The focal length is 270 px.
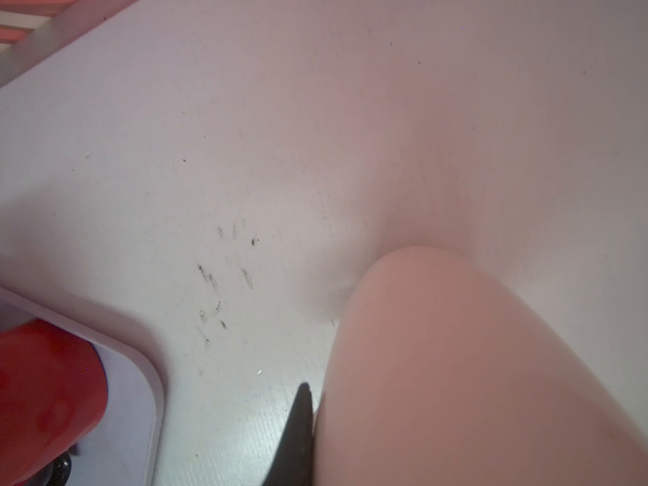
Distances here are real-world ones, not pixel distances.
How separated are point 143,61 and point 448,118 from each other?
6.87 inches

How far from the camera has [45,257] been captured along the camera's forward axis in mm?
191

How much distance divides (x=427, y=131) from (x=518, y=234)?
6.4cm

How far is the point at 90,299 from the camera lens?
18.8 cm

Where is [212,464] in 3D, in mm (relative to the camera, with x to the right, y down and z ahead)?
(-78, 144, 188)

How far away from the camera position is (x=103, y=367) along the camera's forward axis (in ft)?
0.627

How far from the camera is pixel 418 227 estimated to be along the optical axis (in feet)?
0.463

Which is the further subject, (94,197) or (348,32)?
(94,197)

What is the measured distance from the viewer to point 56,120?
175mm

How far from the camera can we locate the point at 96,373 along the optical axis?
0.185 meters

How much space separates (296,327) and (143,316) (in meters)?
0.107

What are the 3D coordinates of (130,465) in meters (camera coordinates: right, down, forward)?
(-0.144, 0.156, 0.200)

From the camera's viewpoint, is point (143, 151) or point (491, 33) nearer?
point (491, 33)

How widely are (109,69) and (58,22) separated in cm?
6.9

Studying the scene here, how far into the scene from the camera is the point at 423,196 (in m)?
0.139

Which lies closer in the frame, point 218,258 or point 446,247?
point 446,247

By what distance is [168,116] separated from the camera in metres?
0.159
